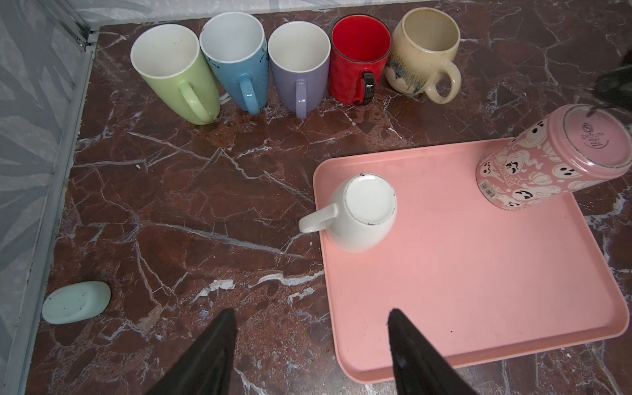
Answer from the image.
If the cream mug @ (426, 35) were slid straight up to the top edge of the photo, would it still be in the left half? no
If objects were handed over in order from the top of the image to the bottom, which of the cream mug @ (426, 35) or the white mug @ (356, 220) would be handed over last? the white mug
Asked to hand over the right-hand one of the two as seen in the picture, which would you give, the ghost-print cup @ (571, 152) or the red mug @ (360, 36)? the ghost-print cup
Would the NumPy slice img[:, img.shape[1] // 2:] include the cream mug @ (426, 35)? yes
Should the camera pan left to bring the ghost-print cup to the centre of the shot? no
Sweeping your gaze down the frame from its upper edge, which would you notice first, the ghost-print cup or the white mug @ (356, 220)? the ghost-print cup
